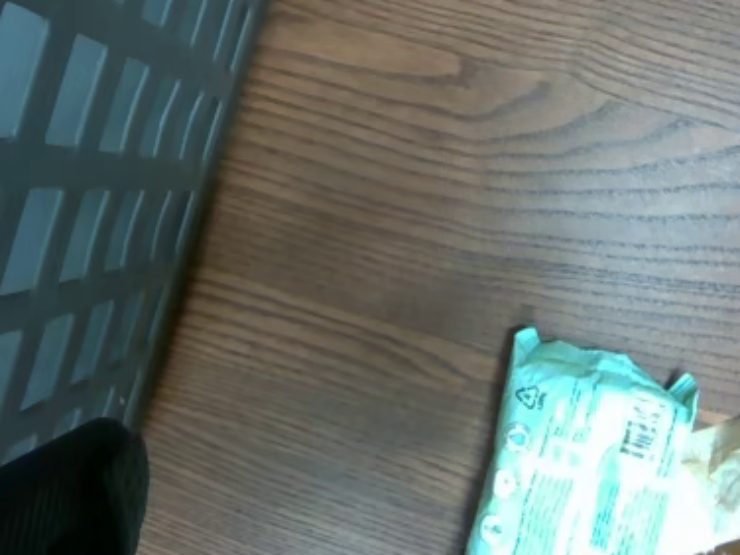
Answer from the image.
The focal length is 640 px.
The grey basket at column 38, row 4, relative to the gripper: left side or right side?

left

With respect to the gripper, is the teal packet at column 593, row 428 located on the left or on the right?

right

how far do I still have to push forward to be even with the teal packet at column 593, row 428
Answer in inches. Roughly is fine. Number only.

5

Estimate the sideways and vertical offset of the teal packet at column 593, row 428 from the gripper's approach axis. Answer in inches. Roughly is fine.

2 right; 4 down

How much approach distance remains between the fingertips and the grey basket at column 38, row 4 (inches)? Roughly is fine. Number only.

3

